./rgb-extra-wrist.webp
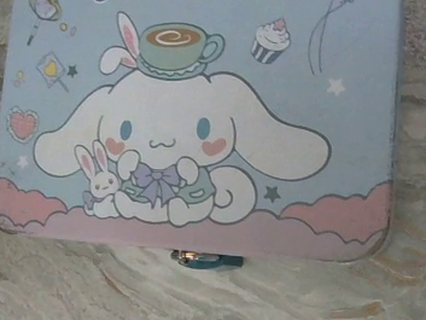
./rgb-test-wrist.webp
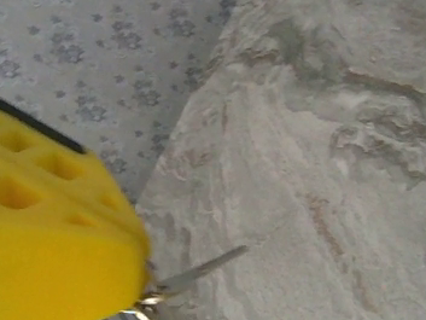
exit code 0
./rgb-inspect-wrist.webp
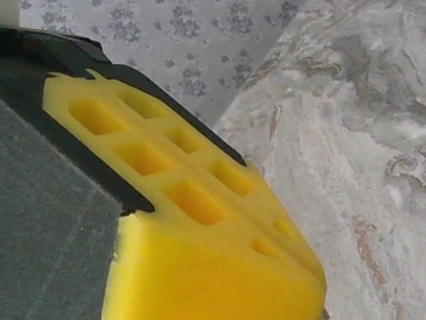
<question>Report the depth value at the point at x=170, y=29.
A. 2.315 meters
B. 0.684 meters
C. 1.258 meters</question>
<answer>B.</answer>
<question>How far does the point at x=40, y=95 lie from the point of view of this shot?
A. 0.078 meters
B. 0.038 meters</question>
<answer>A.</answer>
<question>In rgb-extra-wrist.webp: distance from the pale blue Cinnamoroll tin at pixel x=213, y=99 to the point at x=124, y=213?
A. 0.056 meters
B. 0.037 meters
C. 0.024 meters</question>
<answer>A.</answer>
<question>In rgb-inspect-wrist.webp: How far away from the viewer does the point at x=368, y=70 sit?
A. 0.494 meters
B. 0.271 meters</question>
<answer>A.</answer>
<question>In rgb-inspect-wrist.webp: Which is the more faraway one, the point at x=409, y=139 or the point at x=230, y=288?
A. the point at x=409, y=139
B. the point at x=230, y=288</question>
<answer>A.</answer>
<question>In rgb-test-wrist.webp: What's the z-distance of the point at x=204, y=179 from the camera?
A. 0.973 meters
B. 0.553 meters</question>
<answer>B.</answer>
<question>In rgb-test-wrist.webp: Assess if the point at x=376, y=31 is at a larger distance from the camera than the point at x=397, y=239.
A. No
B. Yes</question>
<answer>B.</answer>
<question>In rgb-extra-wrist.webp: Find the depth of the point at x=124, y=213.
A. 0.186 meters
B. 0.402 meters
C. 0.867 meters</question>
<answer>A.</answer>
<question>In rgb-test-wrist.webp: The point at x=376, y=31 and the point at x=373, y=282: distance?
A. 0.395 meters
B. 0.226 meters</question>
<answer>B.</answer>
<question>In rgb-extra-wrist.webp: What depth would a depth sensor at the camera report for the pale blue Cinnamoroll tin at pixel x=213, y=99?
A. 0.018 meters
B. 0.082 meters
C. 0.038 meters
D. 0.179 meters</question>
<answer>D.</answer>
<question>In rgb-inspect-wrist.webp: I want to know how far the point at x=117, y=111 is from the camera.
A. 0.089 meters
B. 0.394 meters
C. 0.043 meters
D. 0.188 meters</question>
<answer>A.</answer>
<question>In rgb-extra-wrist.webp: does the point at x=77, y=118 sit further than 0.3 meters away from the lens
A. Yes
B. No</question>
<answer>B.</answer>
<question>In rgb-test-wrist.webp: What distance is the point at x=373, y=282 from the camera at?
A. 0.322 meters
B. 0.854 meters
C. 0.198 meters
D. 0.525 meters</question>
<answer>A.</answer>
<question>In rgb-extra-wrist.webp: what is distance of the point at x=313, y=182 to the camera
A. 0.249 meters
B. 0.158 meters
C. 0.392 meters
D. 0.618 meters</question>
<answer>B.</answer>
